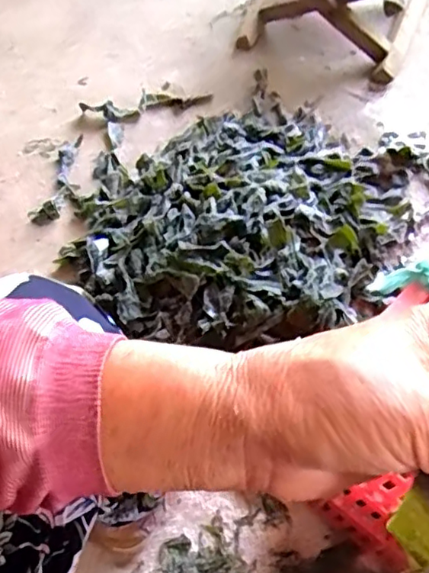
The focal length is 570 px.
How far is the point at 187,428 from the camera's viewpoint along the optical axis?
18.9 cm

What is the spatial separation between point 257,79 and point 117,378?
897 millimetres

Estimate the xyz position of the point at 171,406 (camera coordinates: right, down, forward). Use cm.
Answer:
(-1.5, 4.0, 18.6)

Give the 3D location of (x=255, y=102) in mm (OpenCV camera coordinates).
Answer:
(59, -279, 962)

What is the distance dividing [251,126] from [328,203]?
0.197m

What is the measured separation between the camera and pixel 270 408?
0.180 meters

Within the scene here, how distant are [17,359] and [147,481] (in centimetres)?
6.6

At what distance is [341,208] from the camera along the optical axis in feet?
2.619

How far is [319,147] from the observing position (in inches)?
33.93

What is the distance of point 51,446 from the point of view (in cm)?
19.0

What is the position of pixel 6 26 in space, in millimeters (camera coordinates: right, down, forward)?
(-354, -430, 1009)

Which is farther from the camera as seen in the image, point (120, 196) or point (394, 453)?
point (120, 196)

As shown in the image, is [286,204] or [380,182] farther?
[380,182]

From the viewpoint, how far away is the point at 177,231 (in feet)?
2.378

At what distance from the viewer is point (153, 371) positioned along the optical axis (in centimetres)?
19.1

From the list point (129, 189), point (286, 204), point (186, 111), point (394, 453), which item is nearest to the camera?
point (394, 453)

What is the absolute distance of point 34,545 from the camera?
0.276 metres

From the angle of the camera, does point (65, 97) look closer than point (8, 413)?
No

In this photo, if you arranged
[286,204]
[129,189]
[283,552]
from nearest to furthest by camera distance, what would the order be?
[283,552] < [286,204] < [129,189]

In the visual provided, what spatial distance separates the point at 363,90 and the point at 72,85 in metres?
0.469

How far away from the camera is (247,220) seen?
0.704 m

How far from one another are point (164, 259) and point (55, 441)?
525 mm

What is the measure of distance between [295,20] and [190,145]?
0.338 metres
